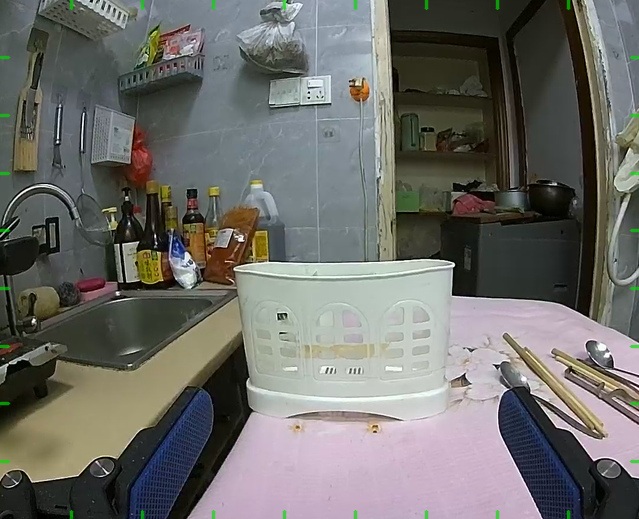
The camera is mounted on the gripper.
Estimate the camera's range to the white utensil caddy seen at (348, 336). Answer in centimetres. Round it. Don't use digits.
Twenty-eight centimetres

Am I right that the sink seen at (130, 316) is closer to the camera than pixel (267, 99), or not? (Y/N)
Y

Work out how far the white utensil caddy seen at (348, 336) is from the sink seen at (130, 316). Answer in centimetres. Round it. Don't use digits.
Sixty-four centimetres

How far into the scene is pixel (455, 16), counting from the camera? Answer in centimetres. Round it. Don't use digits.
One hundred eighty-six centimetres

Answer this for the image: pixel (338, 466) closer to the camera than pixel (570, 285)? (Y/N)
Y

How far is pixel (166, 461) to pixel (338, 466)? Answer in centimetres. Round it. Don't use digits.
Nineteen centimetres

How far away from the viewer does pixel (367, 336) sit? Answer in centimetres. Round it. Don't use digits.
Twenty-eight centimetres

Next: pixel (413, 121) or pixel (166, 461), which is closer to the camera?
Pixel (166, 461)

